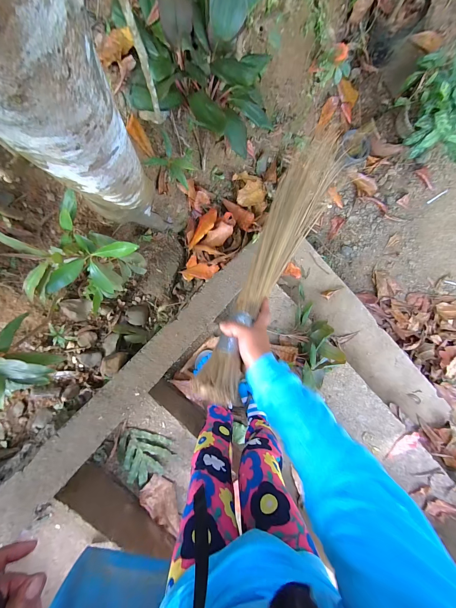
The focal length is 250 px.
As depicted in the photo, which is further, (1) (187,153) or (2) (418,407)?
(2) (418,407)

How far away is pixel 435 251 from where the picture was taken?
4.785 feet

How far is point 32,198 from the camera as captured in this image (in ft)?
2.35

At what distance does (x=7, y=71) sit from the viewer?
0.17 meters

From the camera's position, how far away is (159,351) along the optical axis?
831mm

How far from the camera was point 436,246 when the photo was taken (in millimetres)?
1457

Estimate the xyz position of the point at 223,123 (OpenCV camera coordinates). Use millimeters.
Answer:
(-12, -537, 737)

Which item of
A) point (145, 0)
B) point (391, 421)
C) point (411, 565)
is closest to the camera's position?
point (411, 565)

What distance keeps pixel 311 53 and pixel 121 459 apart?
1.74 metres

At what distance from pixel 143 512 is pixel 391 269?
1.66 meters

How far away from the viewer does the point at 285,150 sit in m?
1.27

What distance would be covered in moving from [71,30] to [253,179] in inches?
44.61

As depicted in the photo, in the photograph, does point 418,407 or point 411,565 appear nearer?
point 411,565

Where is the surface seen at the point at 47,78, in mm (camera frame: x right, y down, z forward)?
(-142, -178, 195)

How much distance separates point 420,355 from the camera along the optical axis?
1.48 meters

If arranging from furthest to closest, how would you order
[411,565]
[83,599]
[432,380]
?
1. [432,380]
2. [83,599]
3. [411,565]

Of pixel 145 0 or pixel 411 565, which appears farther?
pixel 145 0

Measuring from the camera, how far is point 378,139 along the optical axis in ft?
3.94

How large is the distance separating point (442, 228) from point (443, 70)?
78.5 centimetres

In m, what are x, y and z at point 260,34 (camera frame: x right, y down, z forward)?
(0.124, -1.041, 0.955)

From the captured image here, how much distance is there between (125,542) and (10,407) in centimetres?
59.5

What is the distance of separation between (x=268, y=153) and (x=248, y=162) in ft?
0.39

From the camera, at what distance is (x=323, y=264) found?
1.28 meters
